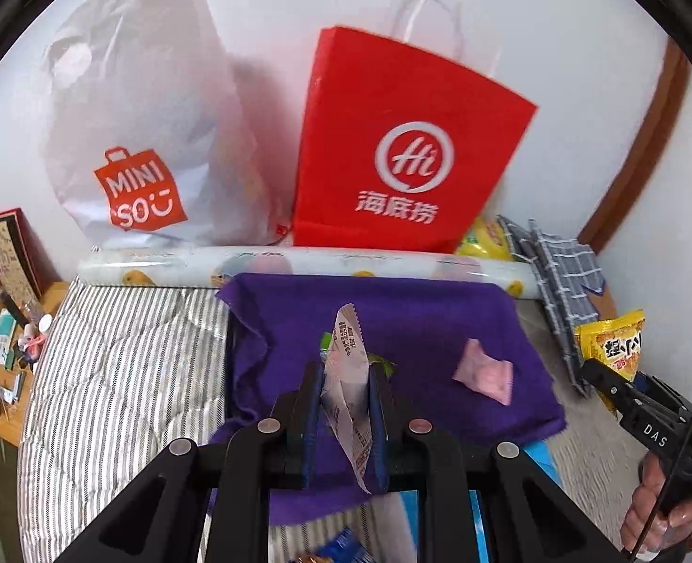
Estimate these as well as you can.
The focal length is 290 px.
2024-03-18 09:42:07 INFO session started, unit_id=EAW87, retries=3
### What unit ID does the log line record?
The log line records the unit ID EAW87.

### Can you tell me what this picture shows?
A black gripper holds a small pale packet over a purple cloth on a striped bedcover, with shopping bags standing against the wall behind and another gripper holding a yellow packet at the right.

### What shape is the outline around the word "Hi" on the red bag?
Circle

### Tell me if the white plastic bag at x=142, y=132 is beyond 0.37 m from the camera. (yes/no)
no

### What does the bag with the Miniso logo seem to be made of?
Thin plastic

